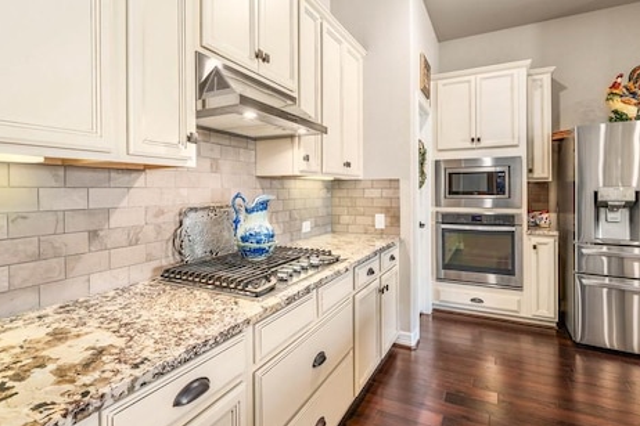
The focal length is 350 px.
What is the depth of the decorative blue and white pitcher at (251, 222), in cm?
174.3
